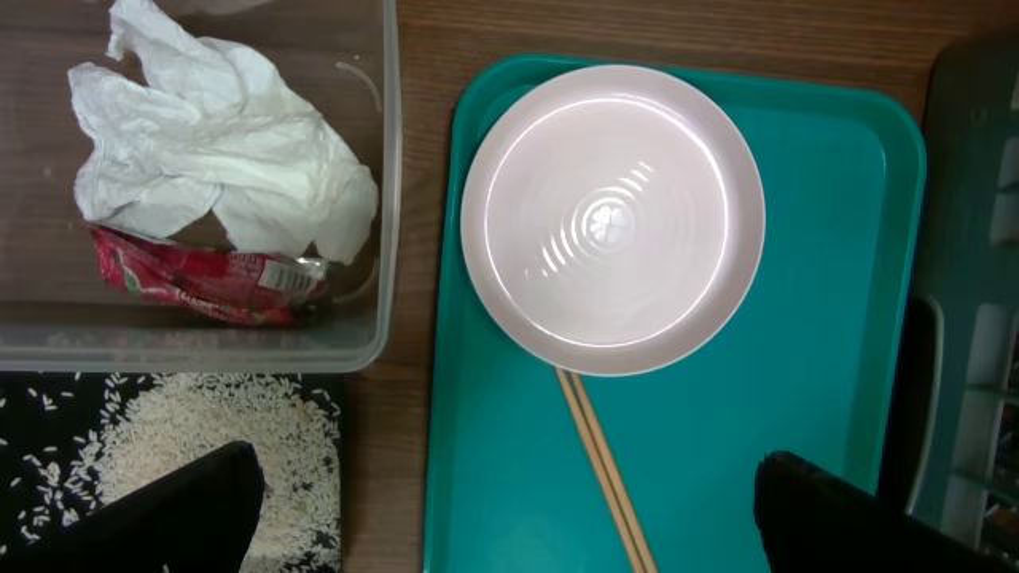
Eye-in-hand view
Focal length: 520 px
What's the camera's distance to the red wrapper at [242, 287]?
(A) 15.6 cm
(B) 30.2 cm
Answer: (B) 30.2 cm
What is the longest measurement of the red wrapper at [242, 287]?
(A) 12.5 cm
(B) 6.0 cm
(C) 2.8 cm
Answer: (A) 12.5 cm
Does the plate at [613, 206] have a width larger than 40 cm?
(A) No
(B) Yes
Answer: (A) No
